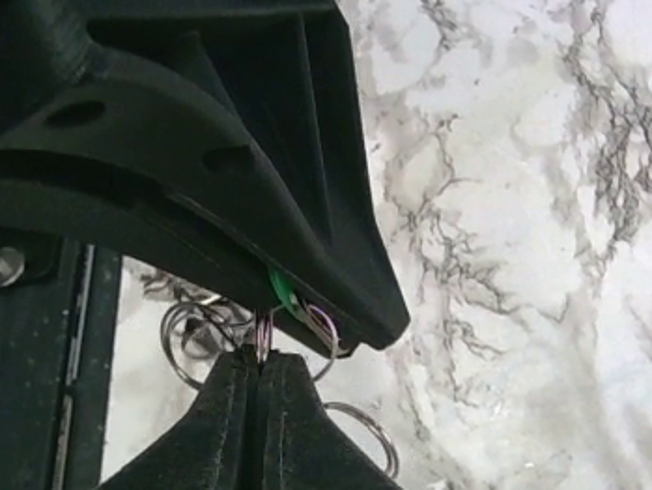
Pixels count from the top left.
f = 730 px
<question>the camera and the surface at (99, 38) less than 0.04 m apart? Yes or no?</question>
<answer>no</answer>
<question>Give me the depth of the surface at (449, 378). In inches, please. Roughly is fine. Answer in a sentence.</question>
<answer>The camera is separated from the surface at (449, 378) by 15 in.</answer>
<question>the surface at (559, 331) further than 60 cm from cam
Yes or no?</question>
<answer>no</answer>
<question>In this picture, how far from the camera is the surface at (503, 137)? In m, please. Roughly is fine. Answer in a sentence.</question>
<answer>Along the camera's viewing axis, the surface at (503, 137) is 0.46 m out.</answer>
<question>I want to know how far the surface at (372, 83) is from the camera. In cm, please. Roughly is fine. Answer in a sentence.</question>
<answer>The distance between the lens and the surface at (372, 83) is 51 cm.</answer>
